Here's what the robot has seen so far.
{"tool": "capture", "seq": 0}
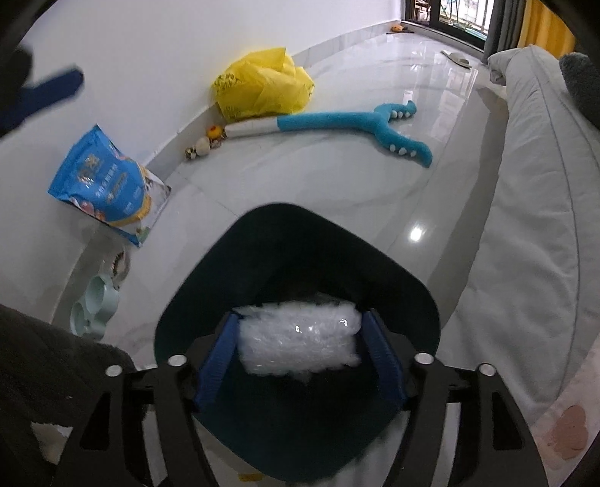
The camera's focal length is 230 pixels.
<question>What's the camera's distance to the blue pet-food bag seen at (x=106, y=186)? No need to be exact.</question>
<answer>17 inches from the camera.</answer>
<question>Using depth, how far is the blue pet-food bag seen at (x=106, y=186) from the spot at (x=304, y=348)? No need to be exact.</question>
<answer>Somewhere around 25 inches.</answer>
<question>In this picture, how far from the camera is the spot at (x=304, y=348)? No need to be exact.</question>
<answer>It's roughly 4 inches from the lens.</answer>
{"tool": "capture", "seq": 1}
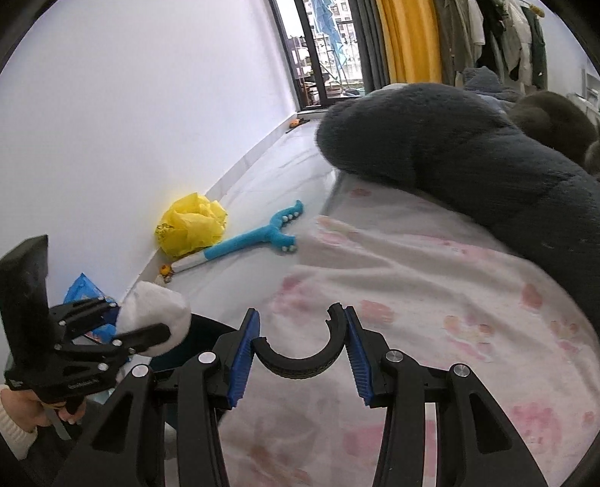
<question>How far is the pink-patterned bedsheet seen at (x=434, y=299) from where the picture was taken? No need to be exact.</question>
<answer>I'd say 6 inches.</answer>
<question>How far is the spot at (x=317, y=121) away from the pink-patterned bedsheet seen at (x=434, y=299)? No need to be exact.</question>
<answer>It's about 82 inches.</answer>
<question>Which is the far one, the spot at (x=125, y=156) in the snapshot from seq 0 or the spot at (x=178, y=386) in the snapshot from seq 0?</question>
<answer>Farther: the spot at (x=125, y=156) in the snapshot from seq 0</answer>
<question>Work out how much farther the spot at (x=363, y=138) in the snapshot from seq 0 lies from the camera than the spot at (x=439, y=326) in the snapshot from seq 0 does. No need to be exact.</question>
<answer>By about 18 inches.</answer>
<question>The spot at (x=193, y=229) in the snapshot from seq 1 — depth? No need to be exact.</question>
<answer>Its depth is about 35 inches.</answer>
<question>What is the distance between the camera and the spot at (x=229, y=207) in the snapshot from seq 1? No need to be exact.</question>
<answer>That's 47 inches.</answer>
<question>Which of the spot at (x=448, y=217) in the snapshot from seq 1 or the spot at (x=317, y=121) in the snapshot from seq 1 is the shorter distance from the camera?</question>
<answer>The spot at (x=448, y=217) in the snapshot from seq 1 is the nearer one.</answer>
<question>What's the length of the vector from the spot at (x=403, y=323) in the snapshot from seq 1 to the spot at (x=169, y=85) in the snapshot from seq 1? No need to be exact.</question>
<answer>approx 50 inches</answer>
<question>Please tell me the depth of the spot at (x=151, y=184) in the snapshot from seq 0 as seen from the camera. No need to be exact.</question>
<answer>22 inches or so.</answer>
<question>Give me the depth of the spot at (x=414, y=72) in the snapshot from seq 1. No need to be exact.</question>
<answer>About 47 inches.</answer>
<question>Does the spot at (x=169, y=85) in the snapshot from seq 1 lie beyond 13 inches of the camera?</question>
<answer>Yes</answer>
